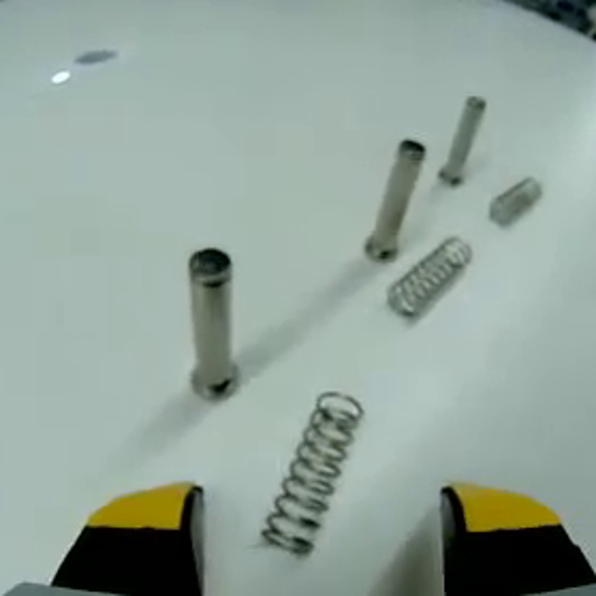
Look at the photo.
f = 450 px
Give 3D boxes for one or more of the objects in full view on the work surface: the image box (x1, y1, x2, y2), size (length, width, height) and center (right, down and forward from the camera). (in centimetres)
metal pin: [188, 248, 237, 399]; [1.4, 1.0, 5.9]; [-2.6, 1.2, 13.4] cm

